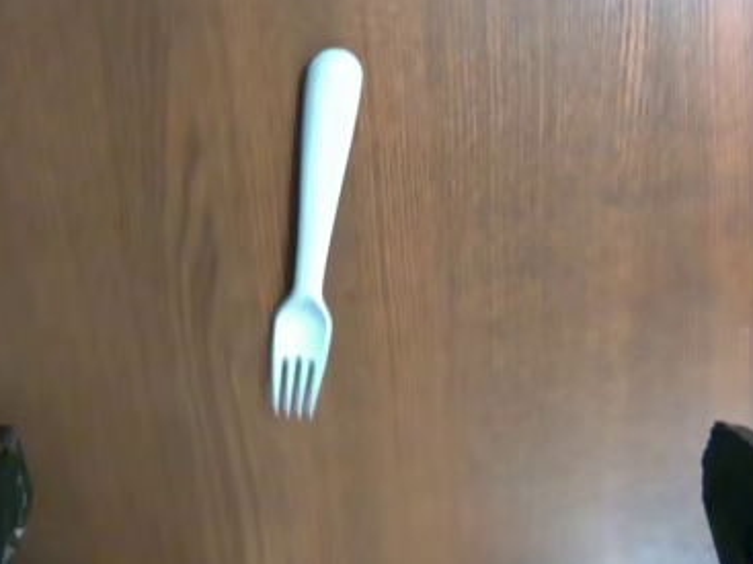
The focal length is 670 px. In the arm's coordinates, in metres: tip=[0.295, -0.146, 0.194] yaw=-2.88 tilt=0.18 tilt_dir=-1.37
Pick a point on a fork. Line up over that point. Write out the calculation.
Fork: at (335, 78)
Where the gripper would land: (346, 187)
Offset right in the picture ≈ -0.005 m
Offset up in the picture ≈ 0.047 m
Picture right, in the arm's axes = (cos(yaw), sin(yaw)) = (cos(-2.88), sin(-2.88)) = (-0.966, -0.259)
Picture up, in the arm's axes = (-sin(yaw), cos(yaw)) = (0.259, -0.966)
Move = offset right × picture right + offset up × picture up = -0.005 × (-0.966, -0.259) + 0.047 × (0.259, -0.966) = (0.017, -0.044) m
Target = tip + move = (0.295, -0.146) + (0.017, -0.044) = (0.312, -0.190) m
Length of the move = √(0.017² + (-0.044)²) = 0.047 m
Lined up before the move (within 0.02 m)? 0.047 ≥ 0.02, so no
